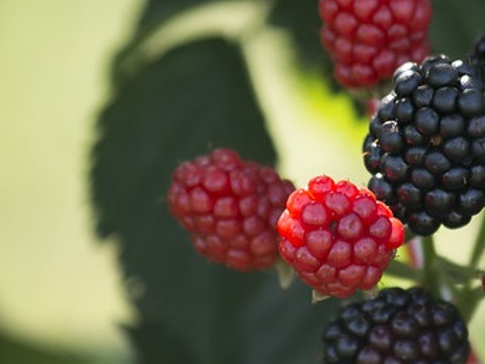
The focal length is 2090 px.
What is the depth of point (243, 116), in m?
0.46
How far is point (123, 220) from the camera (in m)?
0.46
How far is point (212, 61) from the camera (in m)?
0.47
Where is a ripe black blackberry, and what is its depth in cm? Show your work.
Location: (439, 146)
Endpoints: (427, 234), (449, 59)
Size in the image = √((449 - 427)² + (234 - 59)²) = 176 px
True size ≈ 2.6 cm
Distance = focal length · true size / size in the image = 2090 · 2.6 / 176 = 30.9 cm
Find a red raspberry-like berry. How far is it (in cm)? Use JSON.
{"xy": [371, 10], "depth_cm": 32.5}
